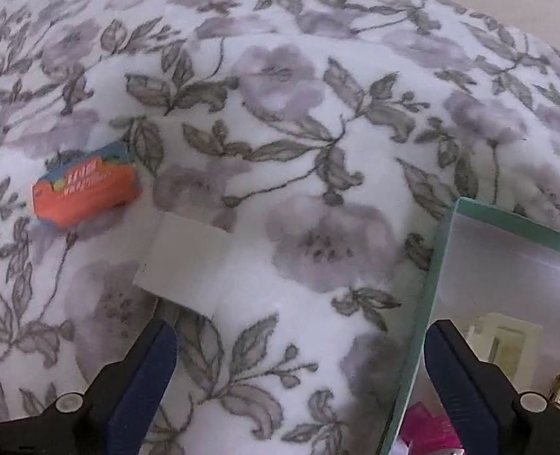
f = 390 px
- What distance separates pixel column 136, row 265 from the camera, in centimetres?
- 20.7 cm
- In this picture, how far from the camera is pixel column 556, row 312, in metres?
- 0.189 m
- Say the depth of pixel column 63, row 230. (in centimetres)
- 21.6 cm
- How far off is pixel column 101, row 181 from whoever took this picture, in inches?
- 8.1 in
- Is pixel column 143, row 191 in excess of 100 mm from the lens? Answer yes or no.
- yes
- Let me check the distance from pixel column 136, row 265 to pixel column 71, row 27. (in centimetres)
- 26.7 cm
